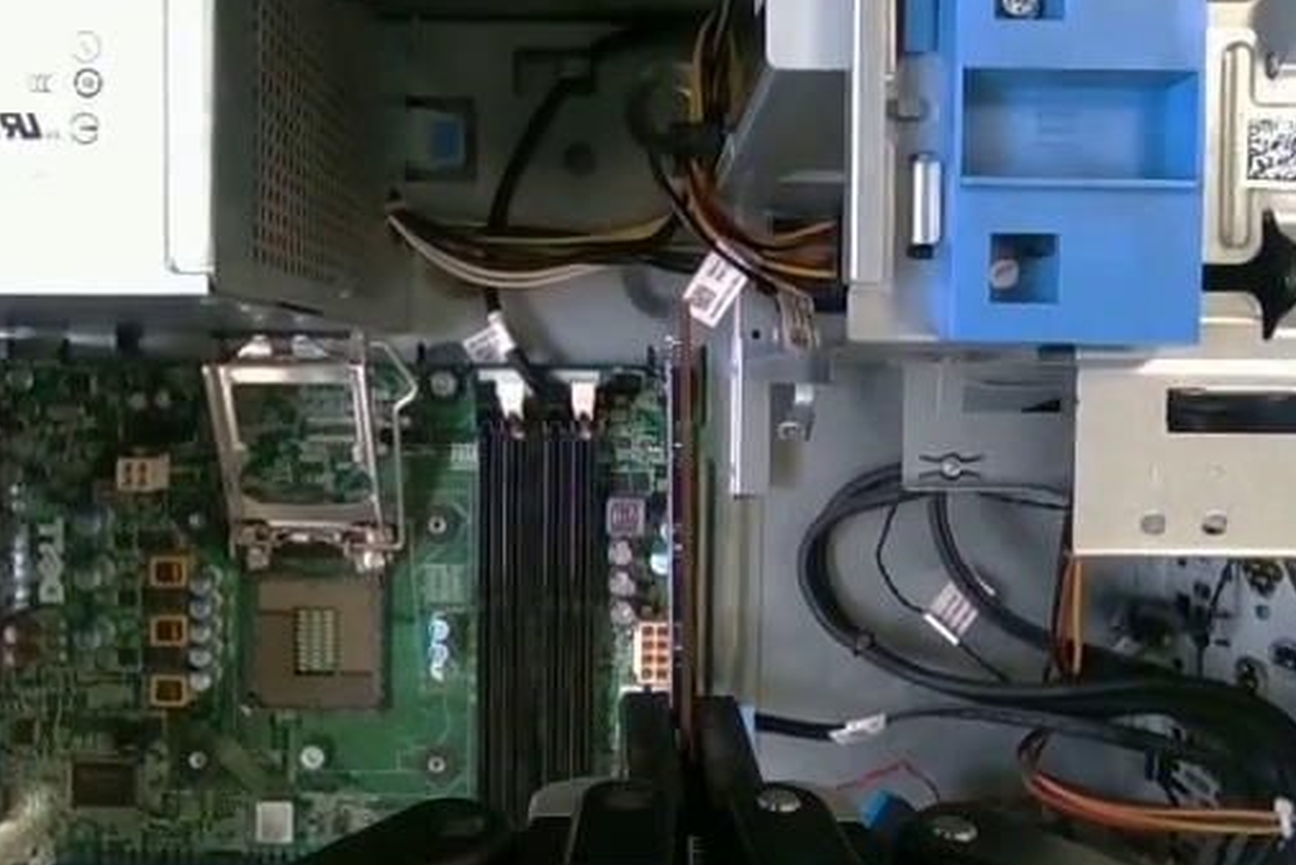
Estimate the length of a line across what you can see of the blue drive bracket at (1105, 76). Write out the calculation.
Physical size ≈ 4.1 cm
Opposite edges: (936, 73), (1203, 78)
Size in the image = √((1203 - 936)² + (78 - 73)²) = 267 px
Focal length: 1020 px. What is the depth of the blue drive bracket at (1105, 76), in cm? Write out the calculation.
Distance from the camera = focal length · physical size / size in the image = 1020 · 4.1 / 267 = 15.7 cm
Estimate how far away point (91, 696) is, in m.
0.31
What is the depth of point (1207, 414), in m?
0.16
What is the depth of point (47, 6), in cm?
16.7
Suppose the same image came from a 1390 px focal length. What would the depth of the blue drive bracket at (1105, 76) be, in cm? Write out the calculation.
Distance from the camera = focal length · physical size / size in the image = 1390 · 4.1 / 267 = 21.3 cm
